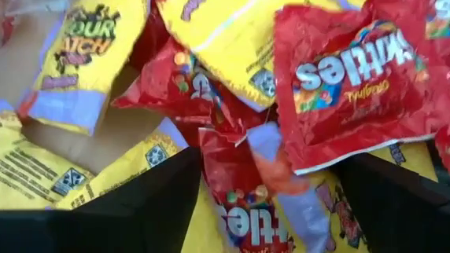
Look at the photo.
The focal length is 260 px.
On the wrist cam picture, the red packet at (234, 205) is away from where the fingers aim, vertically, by 1.0 centimetres down.
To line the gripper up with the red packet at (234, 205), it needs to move 1.5 centimetres left.
